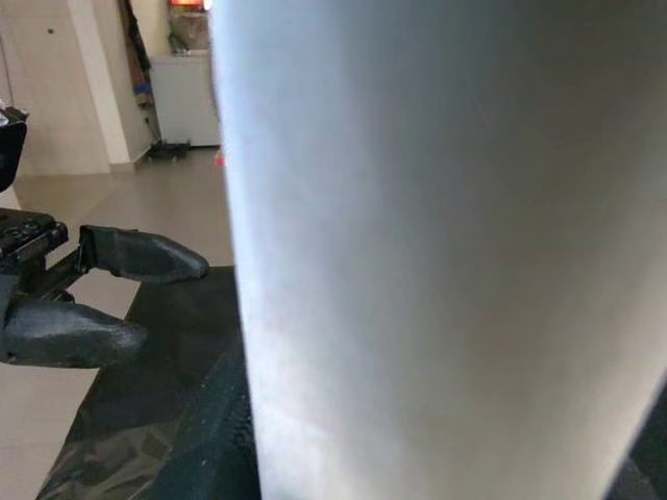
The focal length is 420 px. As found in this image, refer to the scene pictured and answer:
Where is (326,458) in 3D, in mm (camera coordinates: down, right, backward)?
(34, -1, -68)

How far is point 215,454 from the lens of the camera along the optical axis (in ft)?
0.21

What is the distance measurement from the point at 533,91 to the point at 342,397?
0.159ft

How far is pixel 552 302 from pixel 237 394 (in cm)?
5.1

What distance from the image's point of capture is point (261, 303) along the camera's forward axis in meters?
0.06

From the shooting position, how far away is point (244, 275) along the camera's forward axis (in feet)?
0.20

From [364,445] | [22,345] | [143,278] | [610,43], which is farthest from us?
[143,278]

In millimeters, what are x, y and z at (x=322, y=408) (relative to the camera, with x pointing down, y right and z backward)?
(25, -2, -65)

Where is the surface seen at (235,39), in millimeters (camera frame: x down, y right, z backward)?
(-24, -12, -49)

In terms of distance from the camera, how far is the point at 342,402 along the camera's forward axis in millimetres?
64

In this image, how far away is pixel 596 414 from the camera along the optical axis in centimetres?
6.3

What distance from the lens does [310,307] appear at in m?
0.06

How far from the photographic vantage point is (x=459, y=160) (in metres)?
0.05

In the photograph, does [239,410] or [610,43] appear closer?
[610,43]

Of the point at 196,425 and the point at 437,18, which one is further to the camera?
the point at 196,425

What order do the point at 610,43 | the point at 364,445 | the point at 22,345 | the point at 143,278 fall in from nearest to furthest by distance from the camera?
1. the point at 610,43
2. the point at 364,445
3. the point at 22,345
4. the point at 143,278

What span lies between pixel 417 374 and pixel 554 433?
25 millimetres

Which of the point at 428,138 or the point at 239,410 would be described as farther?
the point at 239,410

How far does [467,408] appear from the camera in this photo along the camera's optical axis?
0.06 m

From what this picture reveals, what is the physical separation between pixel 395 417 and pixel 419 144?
0.134 feet

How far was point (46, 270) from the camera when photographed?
220mm

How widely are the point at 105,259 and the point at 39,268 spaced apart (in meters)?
0.04

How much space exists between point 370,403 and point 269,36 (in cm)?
5.2
